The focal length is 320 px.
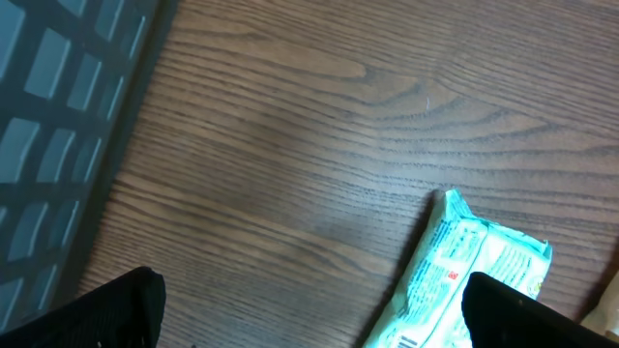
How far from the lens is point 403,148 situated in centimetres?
21.5

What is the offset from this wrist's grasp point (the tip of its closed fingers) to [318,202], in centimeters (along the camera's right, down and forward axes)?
(0.6, -1.5, 11.8)

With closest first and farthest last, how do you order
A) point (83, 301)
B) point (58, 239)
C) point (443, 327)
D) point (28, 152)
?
point (83, 301), point (28, 152), point (58, 239), point (443, 327)

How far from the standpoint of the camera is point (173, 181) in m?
0.216

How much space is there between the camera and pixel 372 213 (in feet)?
0.698

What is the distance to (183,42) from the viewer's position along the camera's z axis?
22.2 centimetres

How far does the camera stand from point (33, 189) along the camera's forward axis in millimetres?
137

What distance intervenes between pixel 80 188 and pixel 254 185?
98 mm

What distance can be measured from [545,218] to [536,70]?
103mm

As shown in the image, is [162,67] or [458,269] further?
[162,67]

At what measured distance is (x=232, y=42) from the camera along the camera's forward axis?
8.73 inches

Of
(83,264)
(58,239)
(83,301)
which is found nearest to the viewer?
(83,301)

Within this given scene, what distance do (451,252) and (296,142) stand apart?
0.119m

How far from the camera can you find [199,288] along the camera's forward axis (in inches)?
8.33

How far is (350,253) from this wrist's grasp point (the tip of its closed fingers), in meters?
0.121

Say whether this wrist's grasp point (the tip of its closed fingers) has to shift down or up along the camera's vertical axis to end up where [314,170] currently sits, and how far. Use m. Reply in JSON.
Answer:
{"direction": "up", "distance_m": 0.037}

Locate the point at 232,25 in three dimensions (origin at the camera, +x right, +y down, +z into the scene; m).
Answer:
(-0.056, -0.106, 0.222)

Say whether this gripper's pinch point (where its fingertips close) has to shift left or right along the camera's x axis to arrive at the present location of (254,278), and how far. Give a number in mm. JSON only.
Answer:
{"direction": "left", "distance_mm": 37}

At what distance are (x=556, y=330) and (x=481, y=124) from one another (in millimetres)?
180

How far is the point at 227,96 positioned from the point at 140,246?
0.120 m

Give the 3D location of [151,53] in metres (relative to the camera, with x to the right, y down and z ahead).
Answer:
(-0.106, -0.080, 0.206)

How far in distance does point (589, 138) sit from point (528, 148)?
1.67 inches

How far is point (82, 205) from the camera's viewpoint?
0.582ft

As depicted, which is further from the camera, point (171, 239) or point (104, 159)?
point (171, 239)

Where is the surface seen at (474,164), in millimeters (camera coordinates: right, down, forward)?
(112, -7, 213)

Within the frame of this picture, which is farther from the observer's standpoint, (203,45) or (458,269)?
(203,45)

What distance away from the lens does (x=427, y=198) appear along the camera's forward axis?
21.3 cm
